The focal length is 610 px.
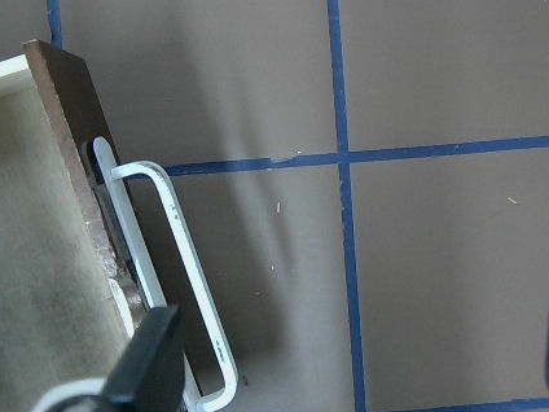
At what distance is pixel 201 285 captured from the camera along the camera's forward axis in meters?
0.385

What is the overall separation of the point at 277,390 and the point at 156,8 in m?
0.350

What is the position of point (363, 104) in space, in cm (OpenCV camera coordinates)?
(7.6, -8.7, 51.3)

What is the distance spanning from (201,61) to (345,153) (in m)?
0.146

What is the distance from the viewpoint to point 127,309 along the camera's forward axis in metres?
0.379

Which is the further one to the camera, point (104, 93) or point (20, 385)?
point (104, 93)

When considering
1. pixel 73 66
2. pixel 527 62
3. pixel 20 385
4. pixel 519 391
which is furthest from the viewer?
pixel 519 391

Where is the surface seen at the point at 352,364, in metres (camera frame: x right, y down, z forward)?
(0.070, 0.141, 0.545)

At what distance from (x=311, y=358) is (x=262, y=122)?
0.213 metres

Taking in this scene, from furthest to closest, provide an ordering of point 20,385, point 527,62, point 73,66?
point 527,62
point 20,385
point 73,66

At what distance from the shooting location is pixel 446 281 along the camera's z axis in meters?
0.529

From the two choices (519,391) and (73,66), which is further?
(519,391)

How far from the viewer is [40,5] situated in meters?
0.519

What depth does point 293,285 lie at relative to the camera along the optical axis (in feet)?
1.767

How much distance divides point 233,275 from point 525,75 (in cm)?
30.6

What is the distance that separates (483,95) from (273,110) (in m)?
0.181

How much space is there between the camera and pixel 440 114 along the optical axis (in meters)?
0.510

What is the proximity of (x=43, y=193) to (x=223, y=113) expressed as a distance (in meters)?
0.168

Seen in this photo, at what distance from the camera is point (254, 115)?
1.708 ft

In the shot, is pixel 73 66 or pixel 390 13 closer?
pixel 73 66

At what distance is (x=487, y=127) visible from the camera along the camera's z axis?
1.669 ft

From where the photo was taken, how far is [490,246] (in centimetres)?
52.3

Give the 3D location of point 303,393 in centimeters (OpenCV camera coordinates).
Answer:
(2.7, 16.7, 55.1)
